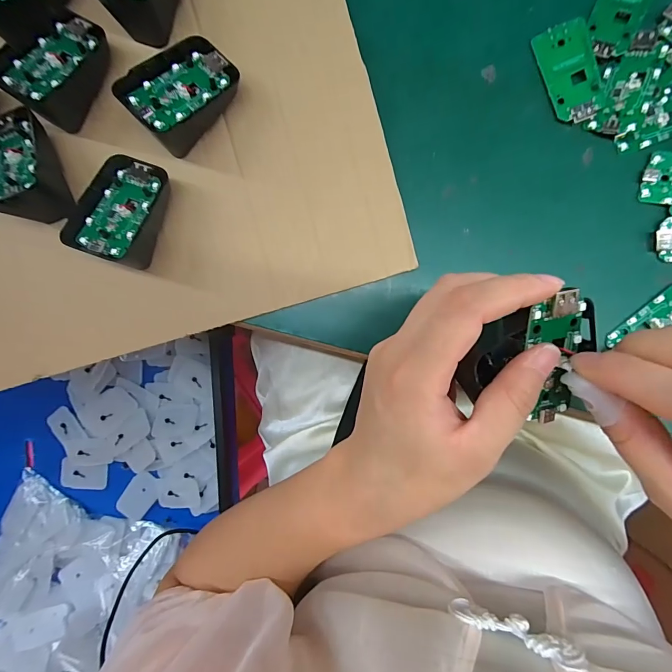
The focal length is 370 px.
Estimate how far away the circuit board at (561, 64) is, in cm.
24.1
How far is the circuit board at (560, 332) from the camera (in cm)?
17.1
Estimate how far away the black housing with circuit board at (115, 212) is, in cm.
24.4
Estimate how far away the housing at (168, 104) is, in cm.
23.9
